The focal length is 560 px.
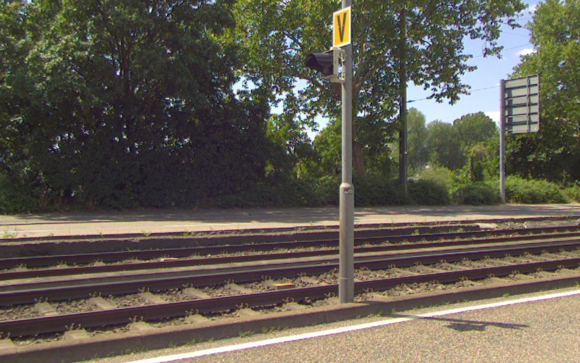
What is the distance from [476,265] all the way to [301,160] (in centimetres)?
2511

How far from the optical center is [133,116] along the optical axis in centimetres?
2238

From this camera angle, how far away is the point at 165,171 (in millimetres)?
23533

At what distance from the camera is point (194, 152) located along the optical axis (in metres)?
24.3

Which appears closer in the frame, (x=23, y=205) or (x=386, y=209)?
(x=23, y=205)

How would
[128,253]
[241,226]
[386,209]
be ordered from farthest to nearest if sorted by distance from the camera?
[386,209], [241,226], [128,253]

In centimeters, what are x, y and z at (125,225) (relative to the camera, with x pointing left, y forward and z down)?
(471, 1572, 122)

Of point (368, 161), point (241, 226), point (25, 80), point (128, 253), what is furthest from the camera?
point (368, 161)

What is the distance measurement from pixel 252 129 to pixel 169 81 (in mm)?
7336

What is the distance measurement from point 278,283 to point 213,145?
17.0m

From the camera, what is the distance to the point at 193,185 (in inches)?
965

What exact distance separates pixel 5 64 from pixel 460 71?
21.0m

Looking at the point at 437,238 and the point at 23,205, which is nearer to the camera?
the point at 437,238

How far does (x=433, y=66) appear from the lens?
88.6ft

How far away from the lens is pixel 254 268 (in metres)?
9.34

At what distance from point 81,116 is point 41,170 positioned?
107 inches

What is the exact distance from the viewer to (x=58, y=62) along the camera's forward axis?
18.5m

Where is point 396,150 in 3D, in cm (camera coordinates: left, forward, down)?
(-599, 3255, -172)

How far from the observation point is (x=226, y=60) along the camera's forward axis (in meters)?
27.4

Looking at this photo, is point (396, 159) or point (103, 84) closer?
point (103, 84)

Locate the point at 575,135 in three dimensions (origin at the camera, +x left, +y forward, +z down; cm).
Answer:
(-2308, 4773, -362)

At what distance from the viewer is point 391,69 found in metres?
31.1

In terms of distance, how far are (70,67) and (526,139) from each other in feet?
126
